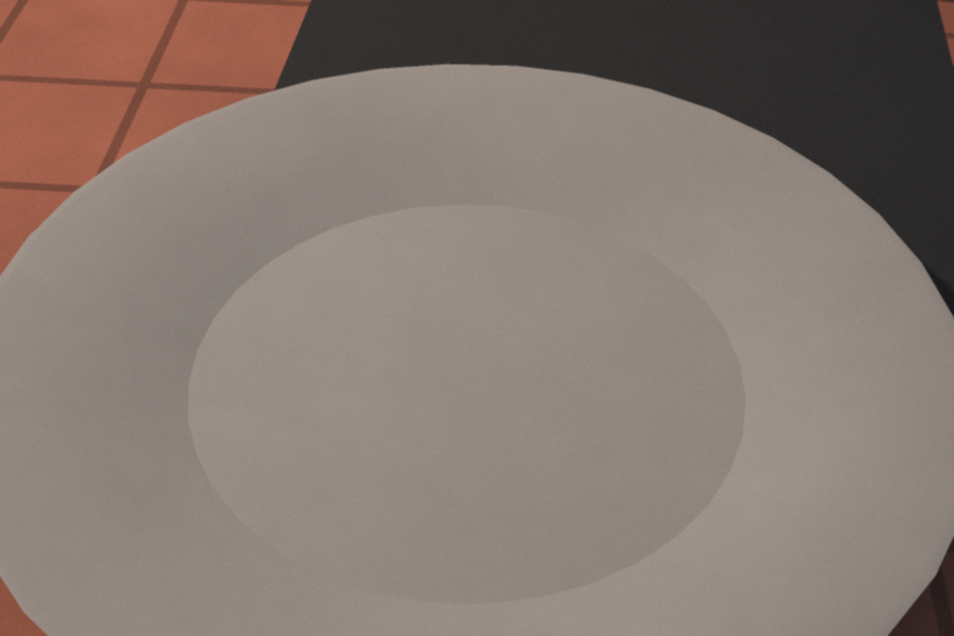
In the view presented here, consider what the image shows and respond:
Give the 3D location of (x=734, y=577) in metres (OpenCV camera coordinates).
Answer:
(0.056, 0.056, 0.296)

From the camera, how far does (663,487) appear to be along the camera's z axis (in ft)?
1.058

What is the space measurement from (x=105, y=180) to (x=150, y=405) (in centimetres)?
8.0

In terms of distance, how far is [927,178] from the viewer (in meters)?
0.419

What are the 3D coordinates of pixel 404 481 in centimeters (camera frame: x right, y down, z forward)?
(-1.7, 3.8, 32.3)

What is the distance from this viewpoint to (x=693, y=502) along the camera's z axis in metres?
0.319

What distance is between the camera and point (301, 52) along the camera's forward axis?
1.538 feet

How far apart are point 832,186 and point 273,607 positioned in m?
0.197

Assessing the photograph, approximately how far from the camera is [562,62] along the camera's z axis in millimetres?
466

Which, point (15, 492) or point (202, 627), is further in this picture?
point (15, 492)

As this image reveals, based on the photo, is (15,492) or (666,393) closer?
(15,492)

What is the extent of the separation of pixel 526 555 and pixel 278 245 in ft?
0.413

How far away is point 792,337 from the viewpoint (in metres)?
0.354

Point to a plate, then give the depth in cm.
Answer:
(471, 376), 34.9 cm

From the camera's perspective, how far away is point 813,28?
0.484 metres

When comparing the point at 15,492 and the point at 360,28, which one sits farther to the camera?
the point at 360,28

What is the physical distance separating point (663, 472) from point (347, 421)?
0.078 m

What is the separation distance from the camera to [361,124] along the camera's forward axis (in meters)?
0.413
